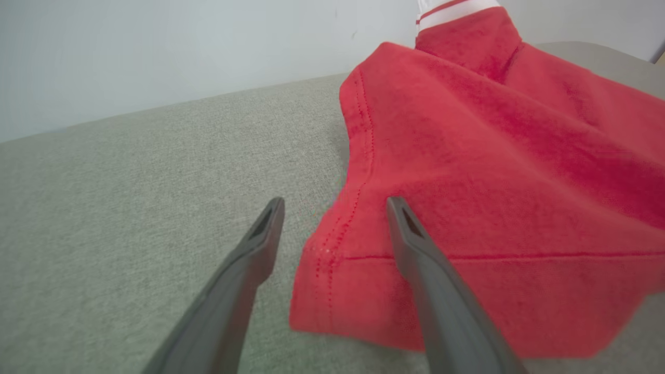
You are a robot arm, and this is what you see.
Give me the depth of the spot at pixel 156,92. 37.8cm
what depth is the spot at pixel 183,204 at 15.2cm
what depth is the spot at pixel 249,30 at 37.0cm
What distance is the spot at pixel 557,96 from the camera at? 18.6cm
